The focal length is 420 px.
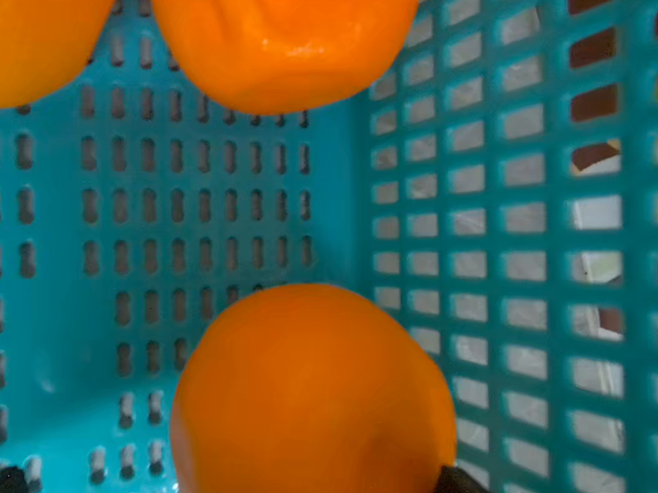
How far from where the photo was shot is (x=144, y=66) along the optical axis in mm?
125

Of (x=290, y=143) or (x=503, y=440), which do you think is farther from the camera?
(x=290, y=143)

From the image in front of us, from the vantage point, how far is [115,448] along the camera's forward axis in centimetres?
11.7

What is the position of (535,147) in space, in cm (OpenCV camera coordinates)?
(4.5, -2.1, 11.0)

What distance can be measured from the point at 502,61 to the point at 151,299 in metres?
0.113

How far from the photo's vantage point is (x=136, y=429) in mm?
121

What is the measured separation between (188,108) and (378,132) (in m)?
0.064

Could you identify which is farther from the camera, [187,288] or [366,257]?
[366,257]

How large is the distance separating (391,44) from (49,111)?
9.7 centimetres

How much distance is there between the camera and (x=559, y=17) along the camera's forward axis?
0.106m

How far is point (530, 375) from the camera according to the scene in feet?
0.369

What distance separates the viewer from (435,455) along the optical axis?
0.100 m

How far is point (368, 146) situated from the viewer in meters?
0.148

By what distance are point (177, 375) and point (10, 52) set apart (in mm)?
95

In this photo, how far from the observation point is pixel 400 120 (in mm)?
138

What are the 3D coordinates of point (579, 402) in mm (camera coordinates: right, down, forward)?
(51, 31, 104)

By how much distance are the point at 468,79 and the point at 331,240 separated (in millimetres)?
60

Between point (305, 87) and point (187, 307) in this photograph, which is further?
point (187, 307)

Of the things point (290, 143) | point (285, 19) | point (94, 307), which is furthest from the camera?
point (290, 143)

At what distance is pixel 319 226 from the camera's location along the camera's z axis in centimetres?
15.0

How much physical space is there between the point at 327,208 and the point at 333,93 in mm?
43

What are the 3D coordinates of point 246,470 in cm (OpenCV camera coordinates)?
(-1.7, 4.3, 8.3)

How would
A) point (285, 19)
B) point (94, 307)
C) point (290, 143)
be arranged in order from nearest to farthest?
point (285, 19) < point (94, 307) < point (290, 143)
